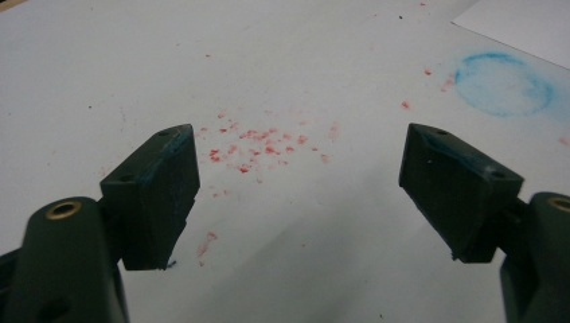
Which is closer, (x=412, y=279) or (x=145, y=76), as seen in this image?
(x=412, y=279)

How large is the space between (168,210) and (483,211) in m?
0.082

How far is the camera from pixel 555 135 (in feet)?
0.446

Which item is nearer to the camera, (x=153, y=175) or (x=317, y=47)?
(x=153, y=175)

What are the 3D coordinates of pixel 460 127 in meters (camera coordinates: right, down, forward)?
(0.089, -0.017, 0.145)

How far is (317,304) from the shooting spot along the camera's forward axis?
4.35 inches

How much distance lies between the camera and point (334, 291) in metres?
0.112

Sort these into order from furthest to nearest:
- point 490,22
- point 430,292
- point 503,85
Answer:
point 490,22, point 503,85, point 430,292

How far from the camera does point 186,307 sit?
116 mm

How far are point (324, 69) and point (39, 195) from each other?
177 millimetres

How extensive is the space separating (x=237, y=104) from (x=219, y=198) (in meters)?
0.062

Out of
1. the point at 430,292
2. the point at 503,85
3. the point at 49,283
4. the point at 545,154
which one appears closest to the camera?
the point at 49,283

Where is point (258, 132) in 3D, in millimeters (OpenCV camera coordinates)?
(-14, -16, 160)

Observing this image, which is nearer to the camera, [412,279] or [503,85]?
[412,279]

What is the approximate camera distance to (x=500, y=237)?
73 millimetres

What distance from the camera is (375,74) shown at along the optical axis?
0.567 feet

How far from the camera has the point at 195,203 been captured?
141 mm

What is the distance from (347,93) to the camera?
167mm

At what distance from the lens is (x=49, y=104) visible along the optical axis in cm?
19.9

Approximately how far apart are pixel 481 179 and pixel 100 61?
0.830ft

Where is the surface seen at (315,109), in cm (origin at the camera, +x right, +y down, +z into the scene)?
(1.8, -2.9, 16.4)

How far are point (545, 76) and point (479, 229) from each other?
0.138m

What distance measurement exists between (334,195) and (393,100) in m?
0.067
